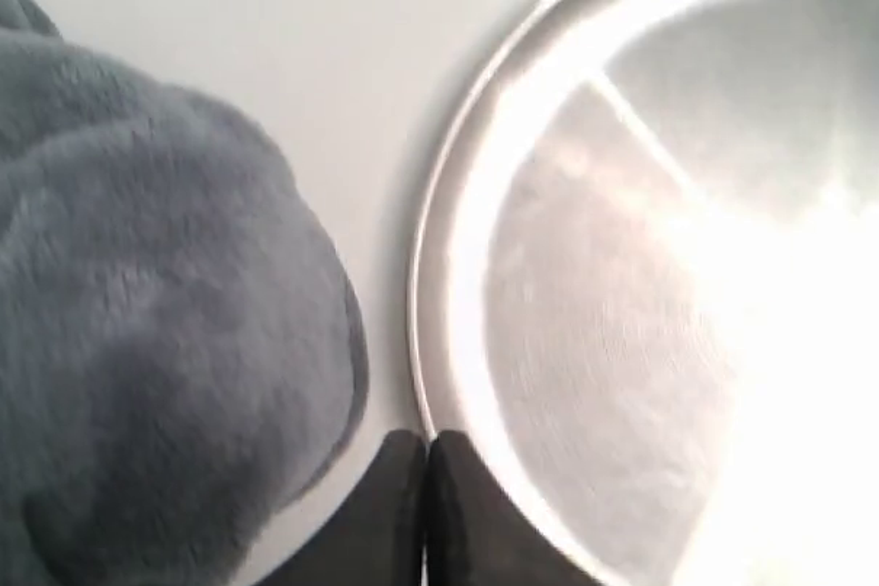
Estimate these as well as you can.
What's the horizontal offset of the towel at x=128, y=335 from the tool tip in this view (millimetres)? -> 67 left
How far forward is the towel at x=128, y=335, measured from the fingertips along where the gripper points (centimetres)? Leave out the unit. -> 5.2
